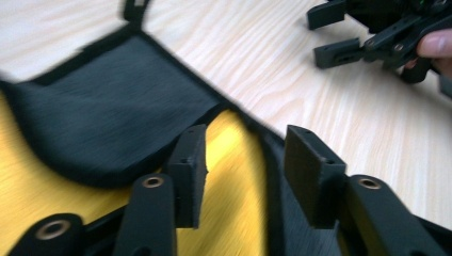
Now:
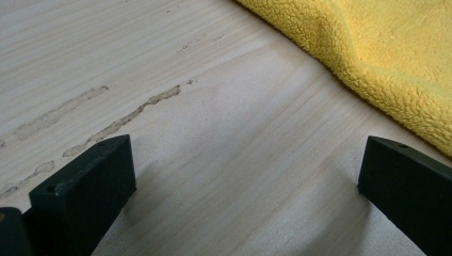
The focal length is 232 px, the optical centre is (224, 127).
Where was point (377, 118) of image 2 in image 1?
out of view
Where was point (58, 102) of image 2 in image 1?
out of view
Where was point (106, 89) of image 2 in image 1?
out of view
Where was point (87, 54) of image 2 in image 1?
out of view
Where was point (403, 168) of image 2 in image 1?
on the gripper
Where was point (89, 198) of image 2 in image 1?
on the gripper
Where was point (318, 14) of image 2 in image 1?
out of view
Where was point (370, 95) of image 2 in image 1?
out of view
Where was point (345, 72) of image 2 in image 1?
out of view
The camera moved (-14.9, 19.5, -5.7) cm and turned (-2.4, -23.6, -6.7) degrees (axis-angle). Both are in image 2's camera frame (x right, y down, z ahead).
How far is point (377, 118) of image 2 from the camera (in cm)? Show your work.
Match in image 1: out of view, so can't triangulate
Depth by eye ≈ 11.1 cm
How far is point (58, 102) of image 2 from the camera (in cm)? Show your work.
Match in image 1: out of view, so can't triangulate
Depth by eye ≈ 11.4 cm
